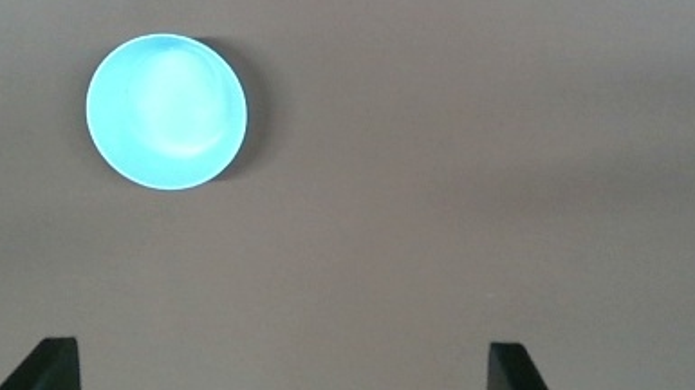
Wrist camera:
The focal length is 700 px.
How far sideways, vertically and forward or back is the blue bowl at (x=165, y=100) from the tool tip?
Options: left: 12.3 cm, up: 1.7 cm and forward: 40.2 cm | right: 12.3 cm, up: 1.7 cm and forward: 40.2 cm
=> left: 12.3 cm, up: 1.7 cm and forward: 40.2 cm
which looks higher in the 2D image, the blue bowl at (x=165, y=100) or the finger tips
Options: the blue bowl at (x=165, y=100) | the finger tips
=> the blue bowl at (x=165, y=100)
